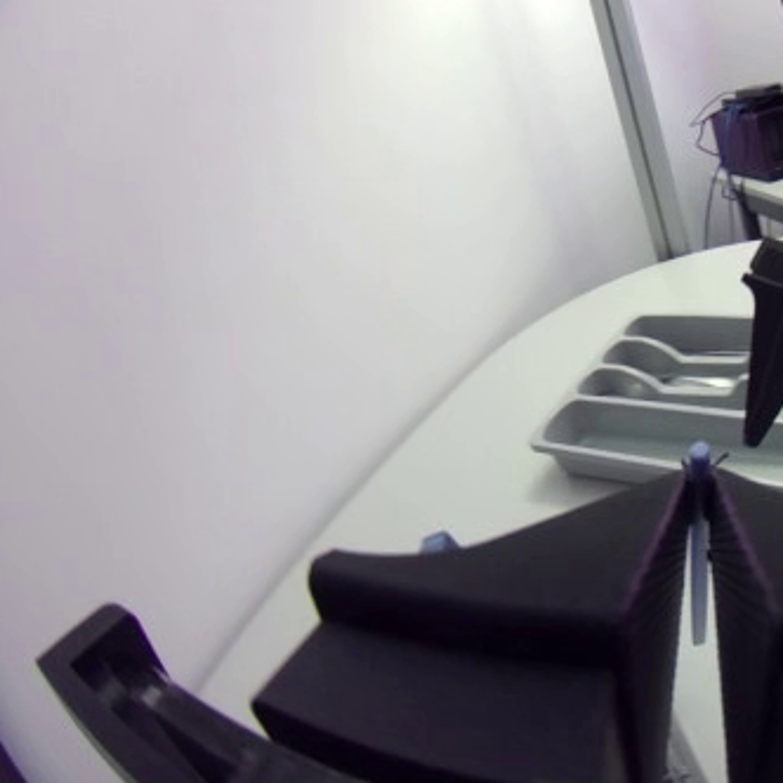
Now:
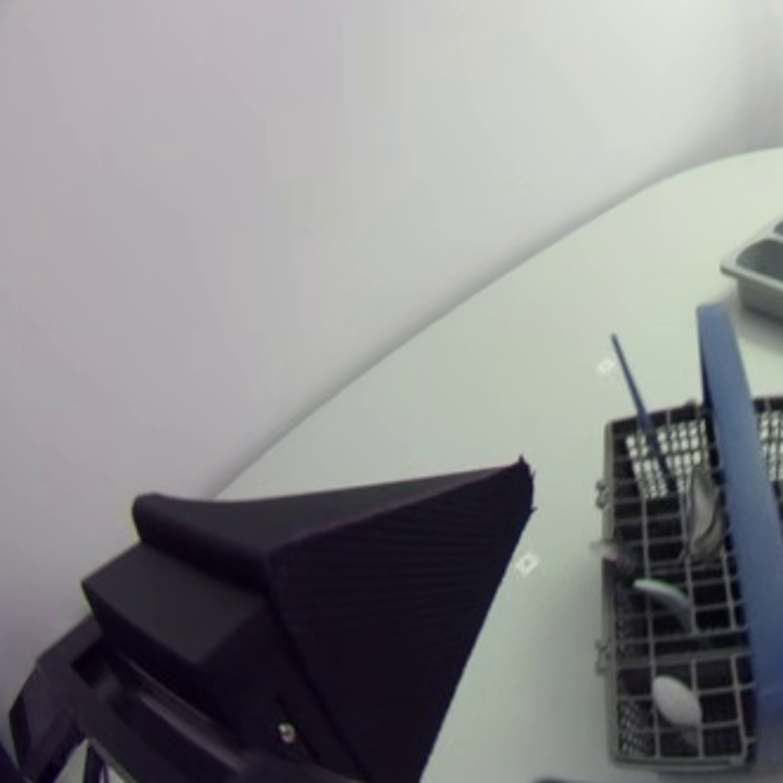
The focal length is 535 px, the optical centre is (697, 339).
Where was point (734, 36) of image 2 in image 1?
[528, 188]
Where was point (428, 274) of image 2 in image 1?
[289, 505]
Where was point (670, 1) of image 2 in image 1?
[452, 175]
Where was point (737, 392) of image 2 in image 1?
hidden
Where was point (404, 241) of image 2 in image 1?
[258, 480]
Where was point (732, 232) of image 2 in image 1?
[553, 395]
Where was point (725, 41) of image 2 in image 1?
[519, 196]
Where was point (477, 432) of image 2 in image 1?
hidden
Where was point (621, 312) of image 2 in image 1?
[458, 508]
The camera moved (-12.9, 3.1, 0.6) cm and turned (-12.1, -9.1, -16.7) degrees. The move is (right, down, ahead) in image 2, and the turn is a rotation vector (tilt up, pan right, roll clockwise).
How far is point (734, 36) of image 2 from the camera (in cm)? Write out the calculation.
In image 1: (528, 188)
Lens distortion: too large to triangulate
Depth: about 95.8 cm
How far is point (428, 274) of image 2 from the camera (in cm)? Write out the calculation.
In image 1: (289, 505)
Lens distortion: too large to triangulate
Depth: about 64.8 cm
